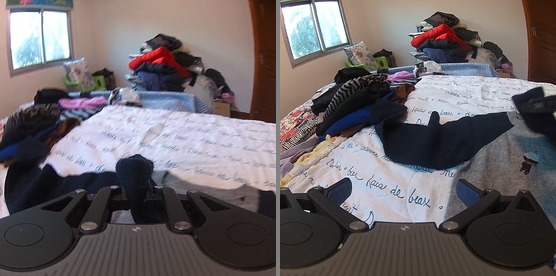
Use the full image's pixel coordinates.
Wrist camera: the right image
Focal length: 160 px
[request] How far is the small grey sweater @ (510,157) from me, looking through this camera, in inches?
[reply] ~10.2 in
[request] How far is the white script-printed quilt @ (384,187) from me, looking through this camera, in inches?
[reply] ~10.0 in
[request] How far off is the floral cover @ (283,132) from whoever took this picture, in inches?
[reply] ~25.2 in
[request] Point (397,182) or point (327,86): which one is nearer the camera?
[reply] point (397,182)
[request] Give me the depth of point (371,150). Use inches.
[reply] ~13.3 in
